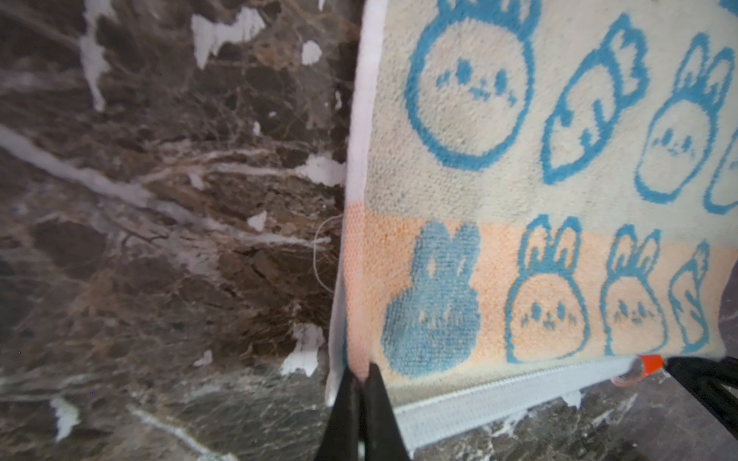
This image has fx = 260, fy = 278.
more distant of the surface at (206, 165) / the surface at (588, 355): The surface at (588, 355).
the surface at (247, 151) depth estimate: 0.080 m.
the surface at (151, 369) z-depth: 0.088 m.
range to the surface at (147, 438): 0.095 m.
the surface at (283, 339) camera depth: 0.100 m.
spatial distance the surface at (179, 382) to the surface at (151, 369): 0.011 m.
the surface at (179, 382) camera depth: 0.093 m.
distance from the surface at (588, 355) to the surface at (206, 165): 0.192 m.
